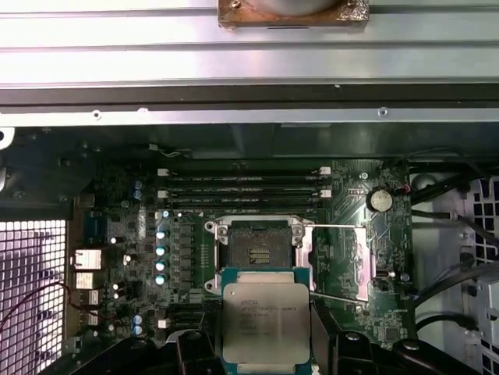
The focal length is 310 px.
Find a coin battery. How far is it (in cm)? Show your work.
Location: (381, 200)
Endpoints: (366, 200), (393, 200)
Span in the image = 393 - 366 = 27 px
Physical span ~ 2.4 cm
Depth = focal length * physical span / span in the image = 310 * 2.4 / 27 = 27.6 cm
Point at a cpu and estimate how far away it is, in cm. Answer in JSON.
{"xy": [265, 320], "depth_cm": 15.1}
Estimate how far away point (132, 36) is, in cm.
32.7
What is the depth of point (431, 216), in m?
0.304
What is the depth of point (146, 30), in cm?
32.7
